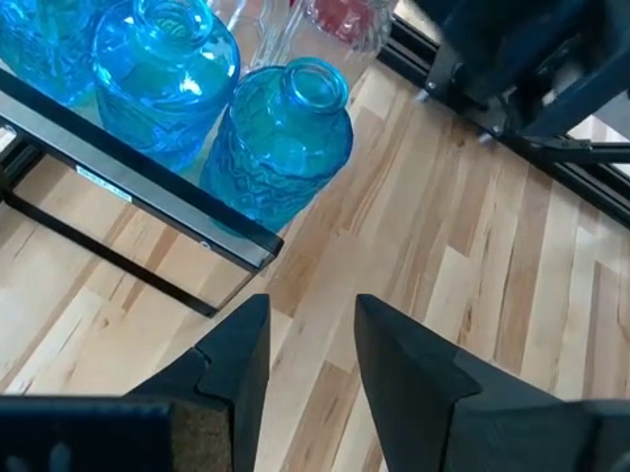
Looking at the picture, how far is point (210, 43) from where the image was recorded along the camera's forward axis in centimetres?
18.8

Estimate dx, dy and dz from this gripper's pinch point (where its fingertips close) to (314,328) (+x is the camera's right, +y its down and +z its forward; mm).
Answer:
(-2, 70, 304)

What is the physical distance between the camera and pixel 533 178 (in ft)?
2.05

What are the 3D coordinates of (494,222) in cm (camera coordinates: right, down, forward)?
(22.8, -1.7, 56.3)

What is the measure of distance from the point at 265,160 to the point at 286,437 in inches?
10.90

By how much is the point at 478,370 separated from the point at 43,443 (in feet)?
0.20

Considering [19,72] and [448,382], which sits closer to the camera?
[448,382]

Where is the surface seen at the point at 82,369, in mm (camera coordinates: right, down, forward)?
(-185, 106, 321)

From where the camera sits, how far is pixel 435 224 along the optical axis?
0.52 metres

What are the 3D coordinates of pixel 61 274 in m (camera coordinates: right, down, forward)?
(-0.213, 0.032, 0.338)

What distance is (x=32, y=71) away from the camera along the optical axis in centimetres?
20.8

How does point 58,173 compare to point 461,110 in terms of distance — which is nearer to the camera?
point 58,173

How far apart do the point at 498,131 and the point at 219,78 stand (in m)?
0.50

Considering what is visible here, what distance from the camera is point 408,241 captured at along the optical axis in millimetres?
497

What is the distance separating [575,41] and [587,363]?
48.0cm

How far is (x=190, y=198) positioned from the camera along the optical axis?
21.9cm

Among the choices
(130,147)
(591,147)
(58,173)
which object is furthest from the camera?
(591,147)

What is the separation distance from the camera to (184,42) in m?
0.18

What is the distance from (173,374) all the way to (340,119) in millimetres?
150

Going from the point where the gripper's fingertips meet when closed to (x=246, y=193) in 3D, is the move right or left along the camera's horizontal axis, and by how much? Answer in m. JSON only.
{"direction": "left", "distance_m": 0.035}

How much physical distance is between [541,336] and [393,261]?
211 millimetres

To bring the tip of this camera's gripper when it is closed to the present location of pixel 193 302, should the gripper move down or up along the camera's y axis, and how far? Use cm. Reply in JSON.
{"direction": "down", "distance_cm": 3.9}

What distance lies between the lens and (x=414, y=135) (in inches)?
22.12

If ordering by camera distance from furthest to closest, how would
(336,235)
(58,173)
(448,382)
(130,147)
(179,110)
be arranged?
(336,235) > (58,173) > (130,147) > (179,110) > (448,382)

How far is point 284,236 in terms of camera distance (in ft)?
1.43

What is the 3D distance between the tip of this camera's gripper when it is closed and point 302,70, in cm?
11.3
